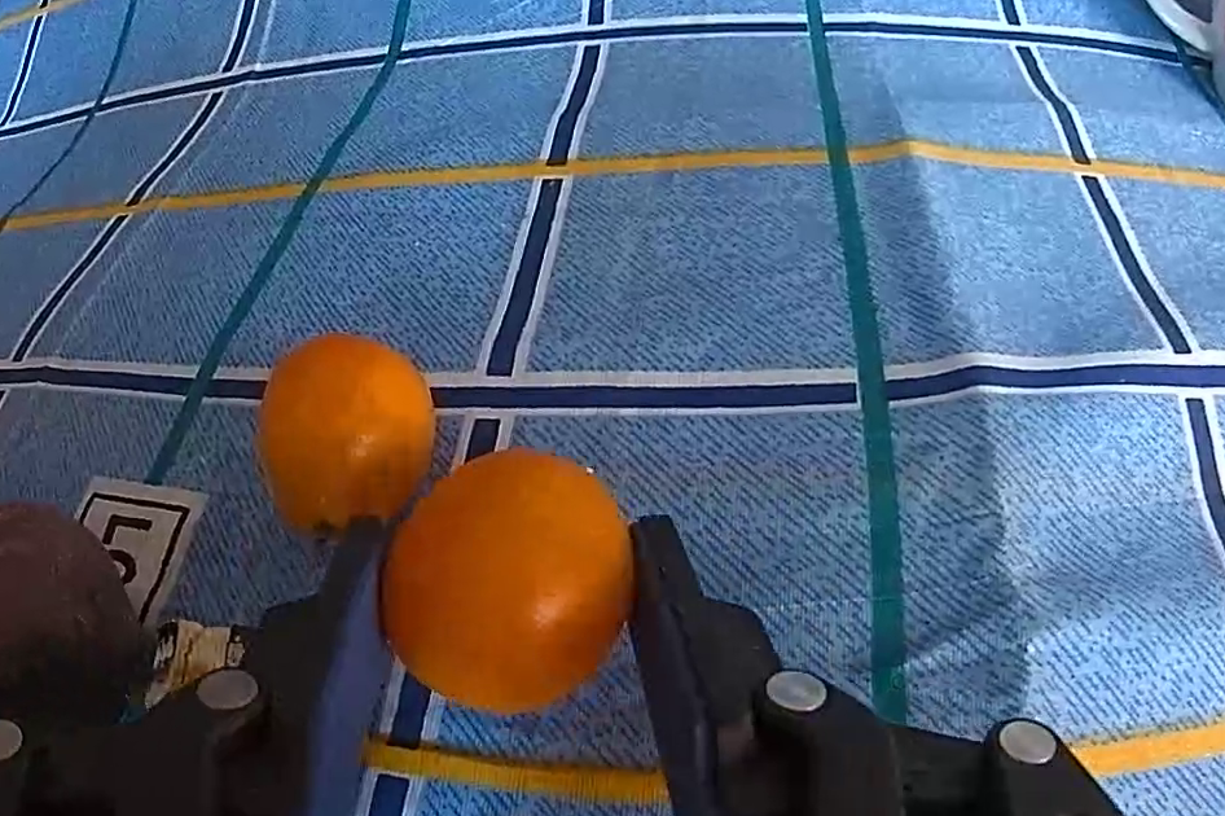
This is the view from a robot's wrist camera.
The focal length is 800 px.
How wide should I open the fingers to get around the orange at column 504, row 595 in metres? A rough figure will do. Format: JSON
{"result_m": 0.04}

